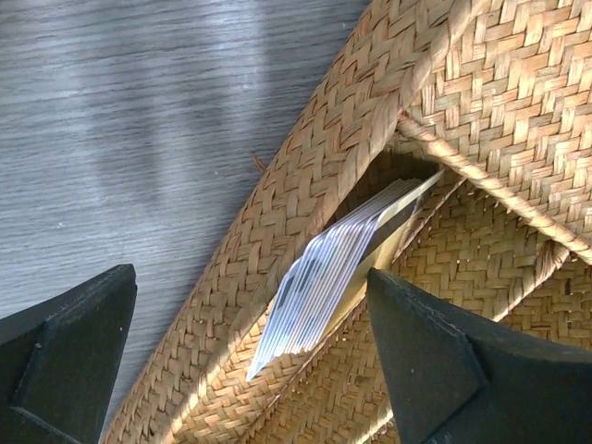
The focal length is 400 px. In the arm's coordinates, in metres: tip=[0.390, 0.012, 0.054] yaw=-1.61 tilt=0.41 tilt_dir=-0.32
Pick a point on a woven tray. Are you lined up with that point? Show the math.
Woven tray: at (502, 82)
Going straight down, the gripper lands at: (247, 272)
Offset right in the picture ≈ 0.111 m
Offset up in the picture ≈ 0.061 m
Picture right, in the arm's axes = (cos(yaw), sin(yaw)) = (cos(-1.61), sin(-1.61)) = (-0.039, -0.999)
Picture up, in the arm's axes = (-sin(yaw), cos(yaw)) = (0.999, -0.039)
Move = offset right × picture right + offset up × picture up = 0.111 × (-0.039, -0.999) + 0.061 × (0.999, -0.039) = (0.057, -0.113) m
Goal = tip + move = (0.390, 0.012) + (0.057, -0.113) = (0.447, -0.101) m
Length of the move = √(0.057² + (-0.113)²) = 0.127 m
Lined up (within 0.02 m)? 0.127 ≥ 0.02, so no
